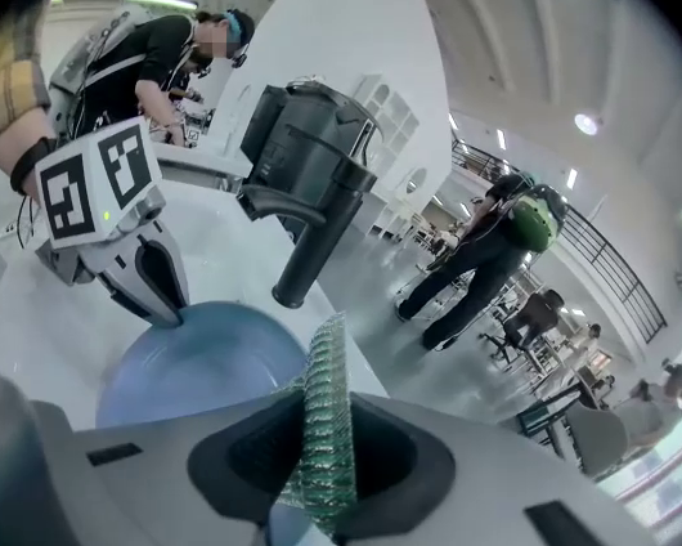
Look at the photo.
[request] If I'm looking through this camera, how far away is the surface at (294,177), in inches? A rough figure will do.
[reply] about 46 inches
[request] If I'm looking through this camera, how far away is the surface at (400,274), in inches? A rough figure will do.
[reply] about 97 inches
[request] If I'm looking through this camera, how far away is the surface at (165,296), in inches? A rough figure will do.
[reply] about 6 inches
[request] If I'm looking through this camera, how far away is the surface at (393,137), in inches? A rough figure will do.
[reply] about 98 inches
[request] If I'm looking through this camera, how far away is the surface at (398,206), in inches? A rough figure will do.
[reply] about 127 inches
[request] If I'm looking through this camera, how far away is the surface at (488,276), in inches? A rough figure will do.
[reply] about 43 inches
